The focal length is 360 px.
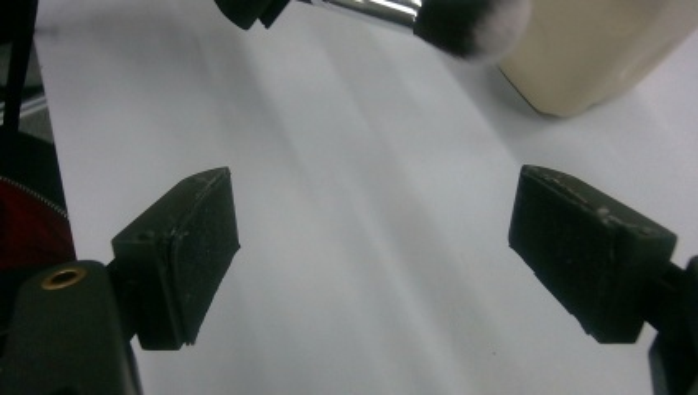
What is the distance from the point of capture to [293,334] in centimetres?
18.8

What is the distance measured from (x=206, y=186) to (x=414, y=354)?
0.490 feet

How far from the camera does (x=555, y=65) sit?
195mm

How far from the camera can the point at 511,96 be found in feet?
0.79

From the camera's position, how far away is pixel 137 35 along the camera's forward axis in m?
0.28

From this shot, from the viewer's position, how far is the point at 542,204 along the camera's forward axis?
90 mm

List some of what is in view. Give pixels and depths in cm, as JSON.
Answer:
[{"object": "cup", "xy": [595, 50], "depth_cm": 17.3}, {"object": "white-tipped bristles", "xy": [473, 27], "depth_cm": 11.7}]

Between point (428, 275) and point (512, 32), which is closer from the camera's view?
point (512, 32)

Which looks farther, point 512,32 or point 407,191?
point 407,191

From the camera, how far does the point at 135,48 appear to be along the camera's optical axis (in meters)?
0.28

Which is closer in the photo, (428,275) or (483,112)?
(428,275)

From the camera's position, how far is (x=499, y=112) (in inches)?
9.26

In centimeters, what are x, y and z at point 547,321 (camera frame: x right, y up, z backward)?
(10.2, -6.4, -18.3)

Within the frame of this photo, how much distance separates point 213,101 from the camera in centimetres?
25.2

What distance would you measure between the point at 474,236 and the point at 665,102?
6.32 inches

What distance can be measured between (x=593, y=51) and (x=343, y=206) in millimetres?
151

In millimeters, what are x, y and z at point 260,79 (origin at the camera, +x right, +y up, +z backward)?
(-63, 85, -257)

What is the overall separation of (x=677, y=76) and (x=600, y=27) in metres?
0.13
